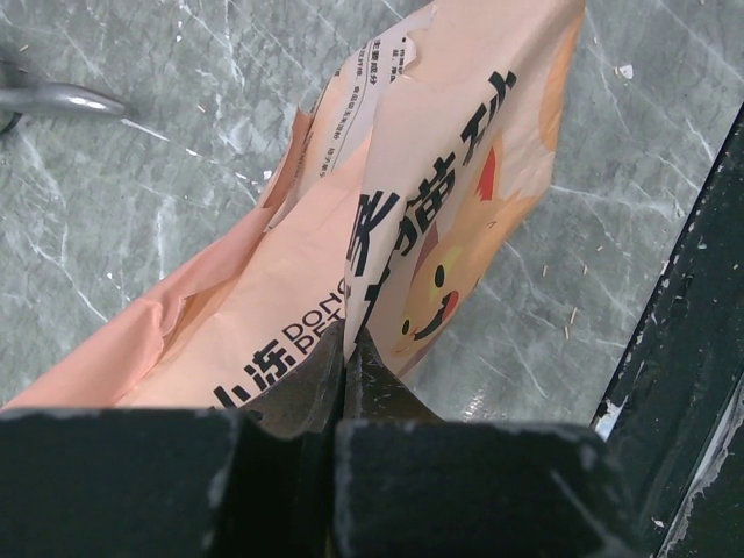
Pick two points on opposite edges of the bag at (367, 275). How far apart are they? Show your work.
Actual span ~ 9.7 cm
Opposite edges: (271, 181), (434, 341)
Span in pixels = sqrt((434 - 271)**2 + (341 - 181)**2) = 228 px
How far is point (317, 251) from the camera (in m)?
0.175
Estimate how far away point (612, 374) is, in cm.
27.7
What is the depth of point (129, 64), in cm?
32.1
